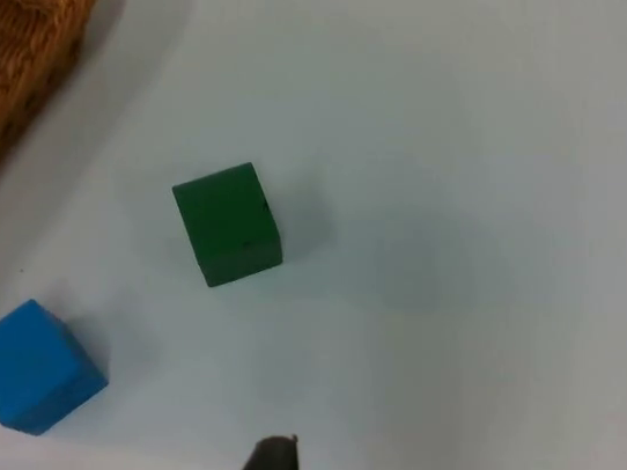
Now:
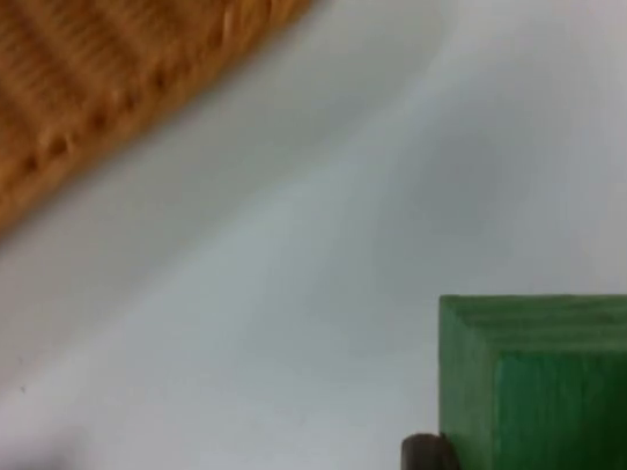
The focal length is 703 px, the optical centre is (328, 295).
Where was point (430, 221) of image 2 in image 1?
[226, 94]
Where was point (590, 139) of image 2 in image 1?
[300, 17]
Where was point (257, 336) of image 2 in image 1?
[150, 193]
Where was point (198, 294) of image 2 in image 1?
[106, 184]
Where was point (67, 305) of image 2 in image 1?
[31, 218]
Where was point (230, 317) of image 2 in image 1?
[130, 189]
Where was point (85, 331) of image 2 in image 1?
[47, 228]
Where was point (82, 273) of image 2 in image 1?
[33, 198]
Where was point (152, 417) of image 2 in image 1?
[106, 259]
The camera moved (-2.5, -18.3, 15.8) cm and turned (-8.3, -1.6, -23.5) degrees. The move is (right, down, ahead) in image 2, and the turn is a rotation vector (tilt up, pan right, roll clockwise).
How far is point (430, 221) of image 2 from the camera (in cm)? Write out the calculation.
Match in image 1: (226, 94)
Lens distortion: small
Corrected for the turn = (226, 94) rotated by (8.3, 1.6, 23.5) degrees = (355, -40)
Disparity in y = -40 - 221 = -261 px
Pixels from centre = -40 - 295 = -335 px
Depth = (focal length * move down - pixels from centre * move ahead) / disparity = (703 * (-18.3) - (-335) * 15.8) / (-261) = (-12864.9 - (-5293)) / (-261) = -7571.9 / (-261) = 29.0 cm
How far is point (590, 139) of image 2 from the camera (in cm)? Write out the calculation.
Match in image 1: (300, 17)
Lens distortion: small
Corrected for the turn = (300, 17) rotated by (8.3, 1.6, 23.5) degrees = (461, -89)
Disparity in y = -89 - 139 = -228 px
Pixels from centre = -89 - 295 = -384 px
Depth = (focal length * move down - pixels from centre * move ahead) / disparity = (703 * (-18.3) - (-384) * 15.8) / (-228) = (-12864.9 - (-6067.2)) / (-228) = -6797.7 / (-228) = 29.8 cm
